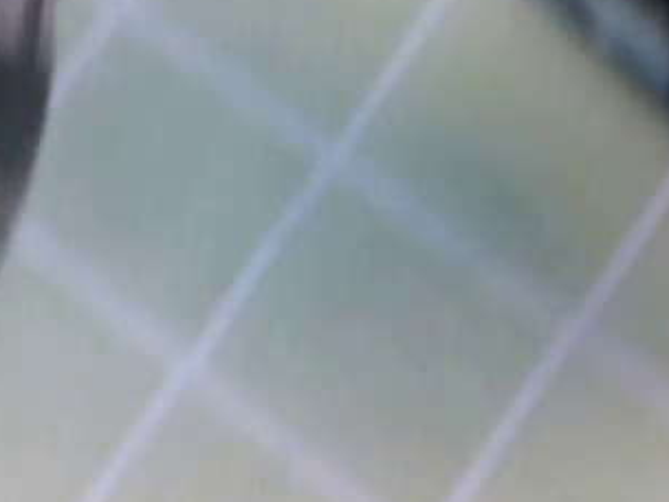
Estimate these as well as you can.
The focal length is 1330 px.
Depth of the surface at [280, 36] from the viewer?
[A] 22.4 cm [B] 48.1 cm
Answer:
A
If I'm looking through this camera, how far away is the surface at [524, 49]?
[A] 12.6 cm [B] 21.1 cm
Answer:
B
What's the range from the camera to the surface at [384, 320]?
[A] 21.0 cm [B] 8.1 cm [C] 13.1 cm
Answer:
A
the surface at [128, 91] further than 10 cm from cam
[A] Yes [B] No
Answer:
A
